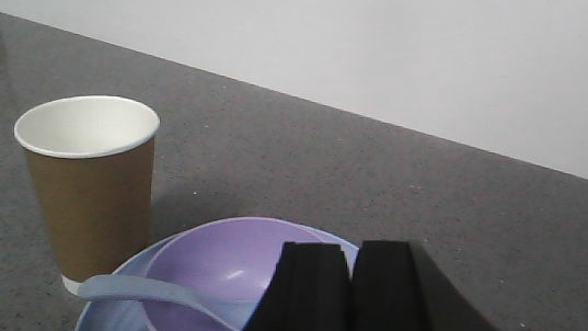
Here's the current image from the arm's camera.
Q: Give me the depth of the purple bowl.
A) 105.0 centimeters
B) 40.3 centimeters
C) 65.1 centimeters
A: B)
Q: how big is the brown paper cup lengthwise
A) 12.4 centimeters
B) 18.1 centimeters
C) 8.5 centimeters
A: A)
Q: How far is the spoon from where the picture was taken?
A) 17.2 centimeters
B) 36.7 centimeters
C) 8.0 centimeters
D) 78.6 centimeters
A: B)
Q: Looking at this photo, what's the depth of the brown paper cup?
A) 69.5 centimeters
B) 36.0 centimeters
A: B)
